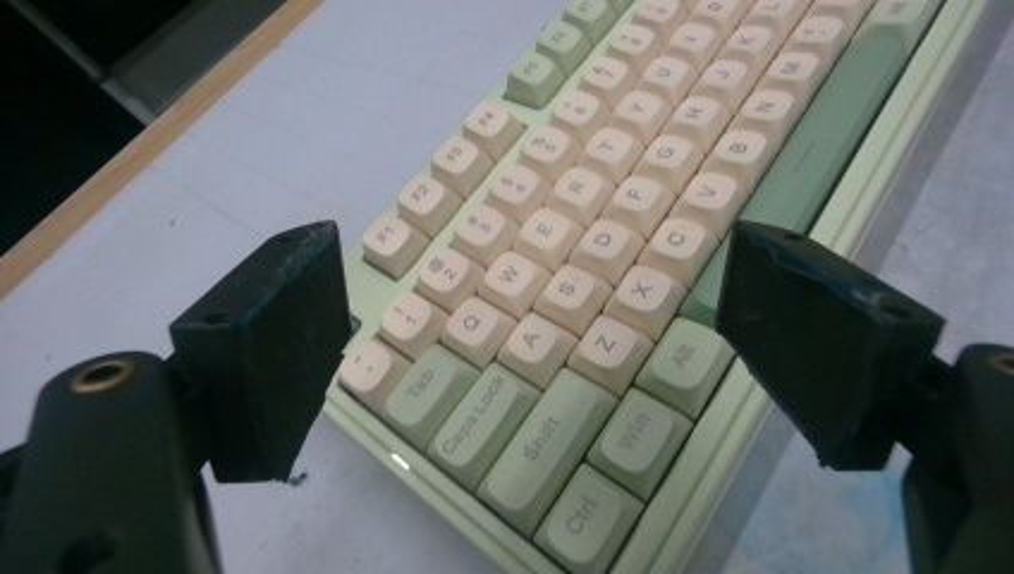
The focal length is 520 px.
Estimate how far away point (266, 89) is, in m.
0.34
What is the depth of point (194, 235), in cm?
27.8
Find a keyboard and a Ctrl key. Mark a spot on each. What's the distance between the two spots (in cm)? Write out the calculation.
Keyboard: at (544, 388), depth ≈ 14.4 cm
Ctrl key: at (596, 510), depth ≈ 12.0 cm
Gap in the image plane ≈ 2.6 cm
Depth gap = 14.4 - 12.0 = 2.4 cm
Straight-line distance = √(gap in the image plane² + depth gap²) = √(2.6² + 2.4²) = 3.5 cm
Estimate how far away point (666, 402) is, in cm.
13.3
